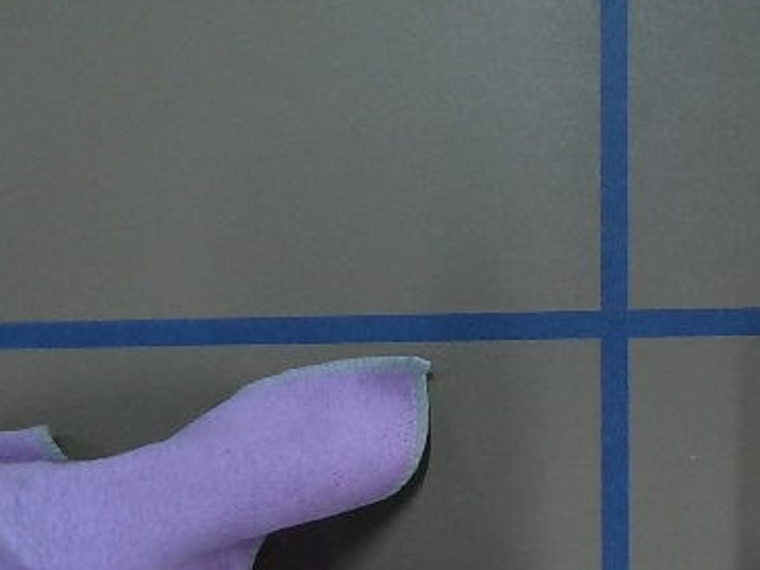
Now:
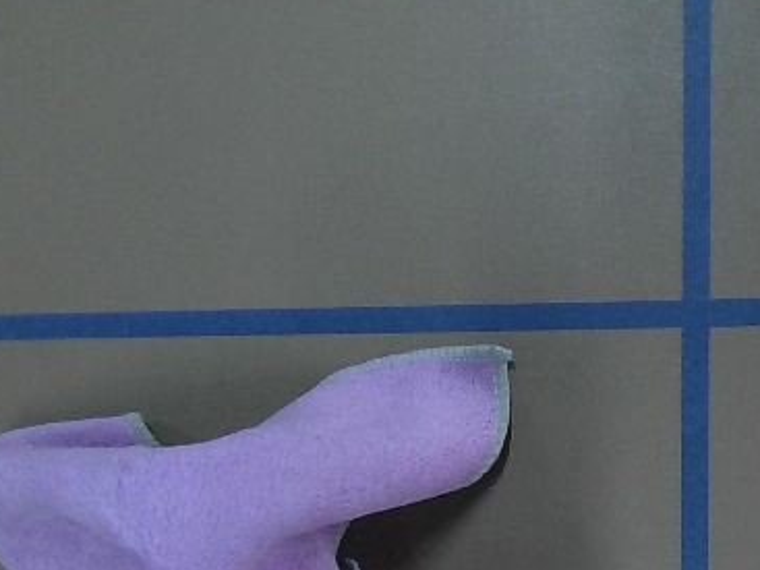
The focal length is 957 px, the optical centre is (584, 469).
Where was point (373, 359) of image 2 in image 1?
[289, 370]
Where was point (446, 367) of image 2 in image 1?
[363, 379]
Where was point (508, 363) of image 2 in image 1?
[427, 374]
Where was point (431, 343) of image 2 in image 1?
[349, 353]
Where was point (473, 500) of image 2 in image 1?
[392, 512]
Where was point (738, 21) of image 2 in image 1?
[654, 33]
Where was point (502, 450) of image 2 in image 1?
[421, 462]
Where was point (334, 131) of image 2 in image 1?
[247, 138]
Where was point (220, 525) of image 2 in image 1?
[123, 543]
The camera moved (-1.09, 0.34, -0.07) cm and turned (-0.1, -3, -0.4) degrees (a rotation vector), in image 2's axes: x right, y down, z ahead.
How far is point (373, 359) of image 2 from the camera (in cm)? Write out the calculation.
Match in image 1: (289, 370)
Lens distortion: small
Without the rotation = (289, 370) rotated by (0.1, 3, 0.4) degrees = (344, 368)
Parallax in x = 344 - 373 = -29 px
Pixels from centre = 344 - 584 = -240 px
Depth = (focal length * move right - pixels from centre * move ahead) / parallax = (957 * (-1.09) - (-240) * (-0.07)) / (-29) = (-1043.13 - 16.8) / (-29) = -1059.93 / (-29) = 36.5 cm
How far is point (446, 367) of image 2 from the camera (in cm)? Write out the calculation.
Match in image 1: (363, 379)
Lens distortion: small
Without the rotation = (363, 379) rotated by (0.1, 3, 0.4) degrees = (416, 377)
Parallax in x = 416 - 446 = -30 px
Pixels from centre = 416 - 584 = -168 px
Depth = (focal length * move right - pixels from centre * move ahead) / parallax = (957 * (-1.09) - (-168) * (-0.07)) / (-30) = (-1043.13 - 11.76) / (-30) = -1054.89 / (-30) = 35.2 cm
